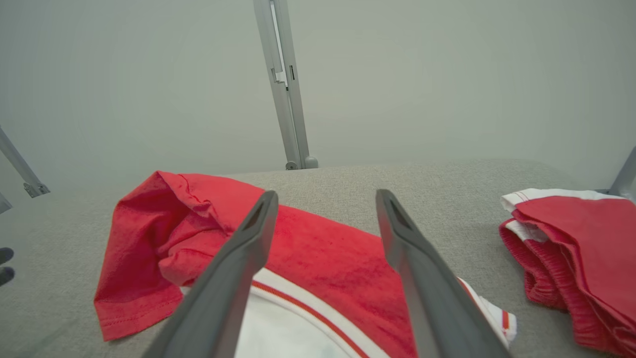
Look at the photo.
I want to know how far the red cloth at (323, 254) is from the camera.
~17.9 centimeters
i need the depth for the surface at (116, 222)
~21.0 centimeters
distance camera the metal post at (285, 83)
~64.5 centimeters
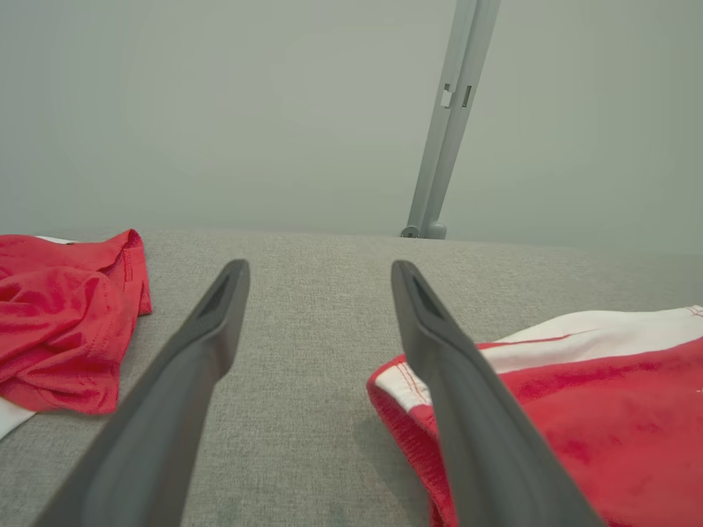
I want to know how far the surface at (434, 110) is from the camera.
~61.5 centimeters
i need the depth for the garment at (609, 410)
~21.2 centimeters
distance camera the grey metal post at (444, 124)
~63.4 centimeters
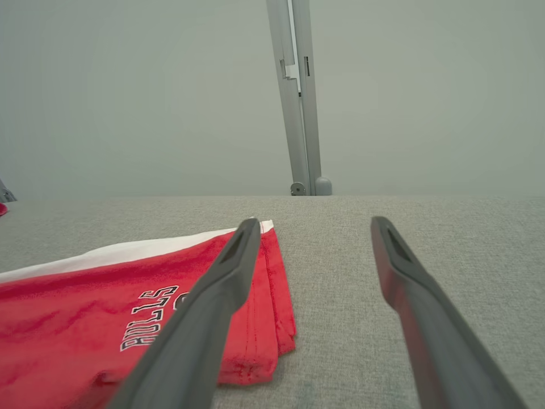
I want to know how far the bare aluminium post at (293, 97) is from the camera.
~57.3 centimeters
i need the depth for the surface at (131, 108)
~68.7 centimeters
distance camera the surface at (473, 173)
~54.2 centimeters
